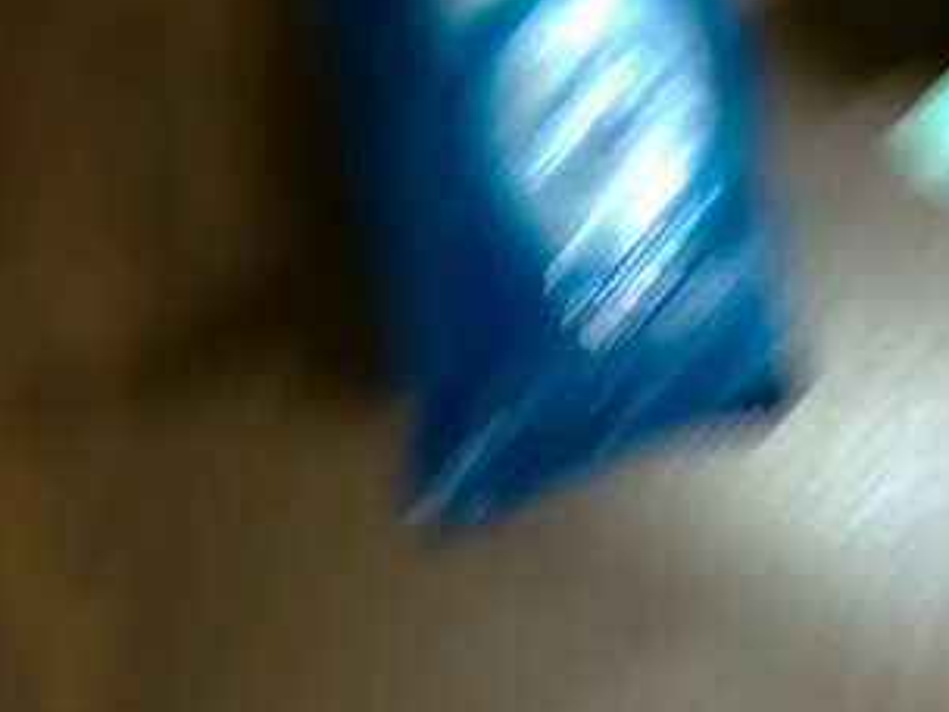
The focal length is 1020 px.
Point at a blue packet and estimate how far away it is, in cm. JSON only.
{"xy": [588, 210], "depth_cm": 12.3}
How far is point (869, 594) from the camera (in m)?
0.193
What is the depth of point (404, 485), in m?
0.163
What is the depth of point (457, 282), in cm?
12.5
